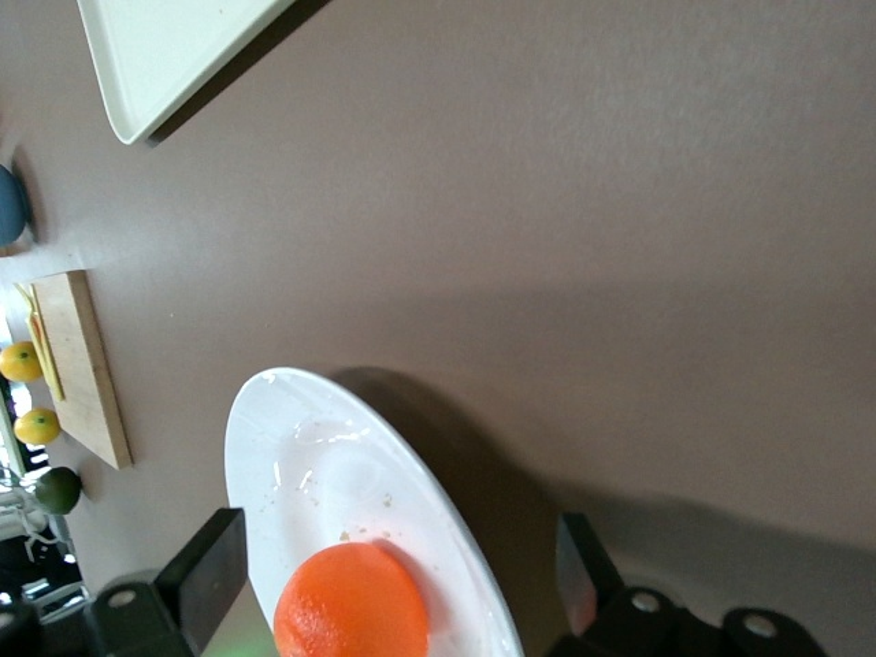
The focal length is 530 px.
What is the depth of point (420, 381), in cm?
22.9
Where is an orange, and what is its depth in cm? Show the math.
Location: (351, 611)
Edge pixels: (279, 600), (424, 600)
Size in the image = 424 − 279 = 145 px
Physical size ≈ 6.7 cm
Distance from the camera = focal length × physical size ÷ size in the image = 530 × 6.7 ÷ 145 = 24.5 cm
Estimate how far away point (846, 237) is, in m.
0.12
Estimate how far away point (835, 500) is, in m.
0.13
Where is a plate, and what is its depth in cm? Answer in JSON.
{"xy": [308, 459], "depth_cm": 28.9}
